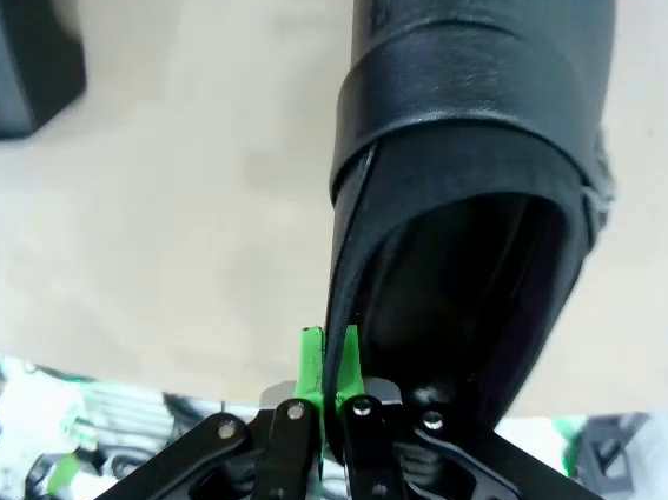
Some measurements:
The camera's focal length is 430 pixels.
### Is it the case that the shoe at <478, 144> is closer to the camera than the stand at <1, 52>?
Yep

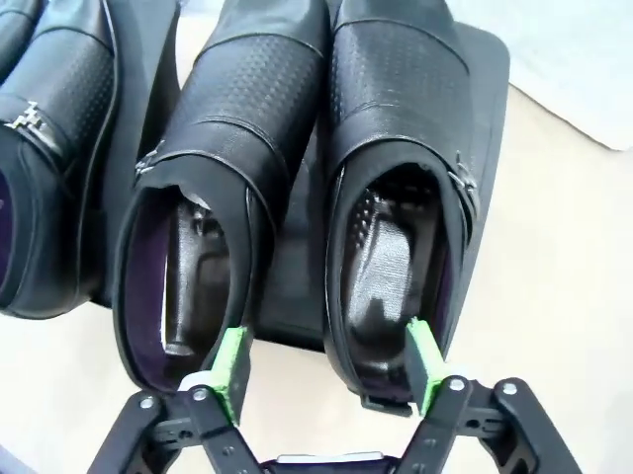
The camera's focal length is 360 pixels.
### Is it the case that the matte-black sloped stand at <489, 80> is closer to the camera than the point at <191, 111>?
Nope

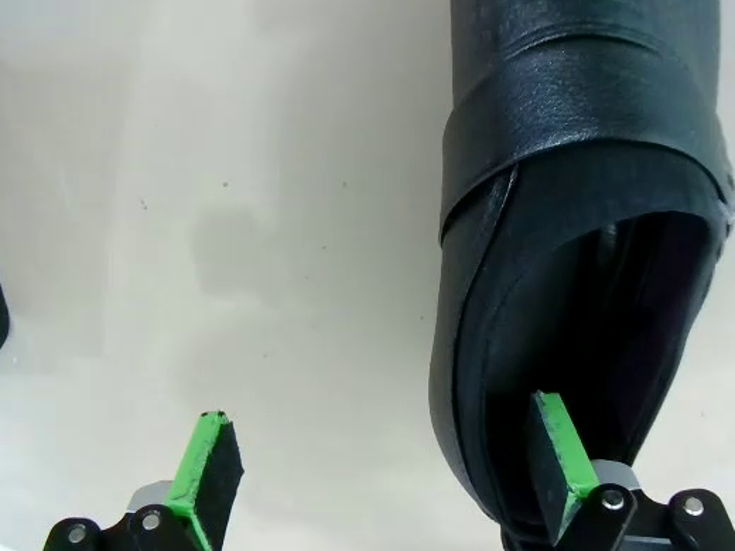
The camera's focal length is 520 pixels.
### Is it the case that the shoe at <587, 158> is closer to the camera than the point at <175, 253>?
Yep

